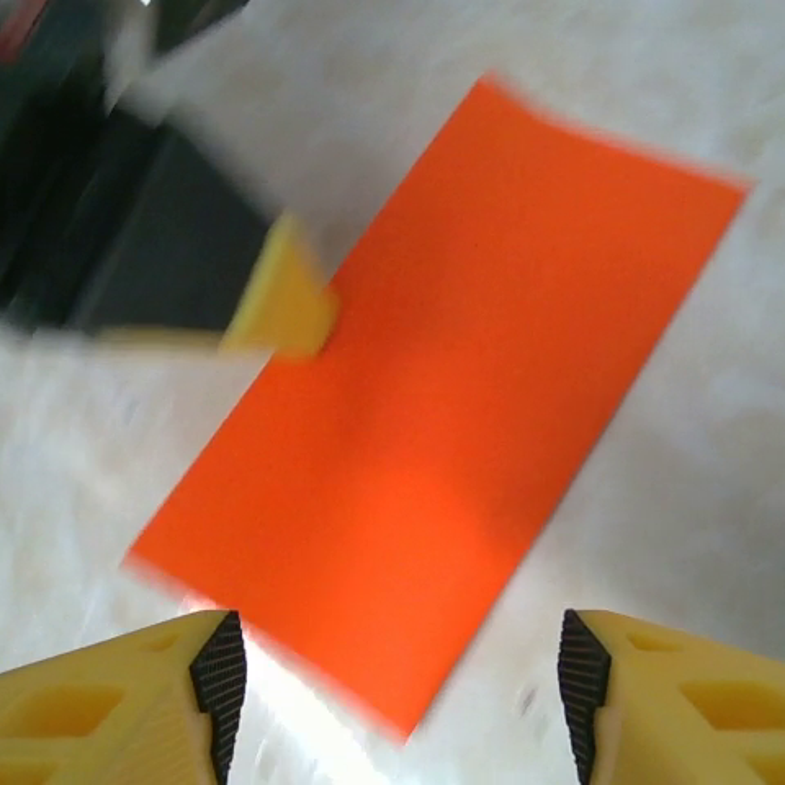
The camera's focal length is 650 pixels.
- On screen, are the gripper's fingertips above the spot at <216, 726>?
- Yes
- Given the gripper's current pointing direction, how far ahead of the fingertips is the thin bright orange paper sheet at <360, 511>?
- 10 centimetres
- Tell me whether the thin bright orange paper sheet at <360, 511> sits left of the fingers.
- Yes
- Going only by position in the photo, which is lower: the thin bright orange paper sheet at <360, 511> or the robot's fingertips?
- The robot's fingertips
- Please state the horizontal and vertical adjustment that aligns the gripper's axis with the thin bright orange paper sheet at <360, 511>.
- Left 1 centimetre; down 5 centimetres
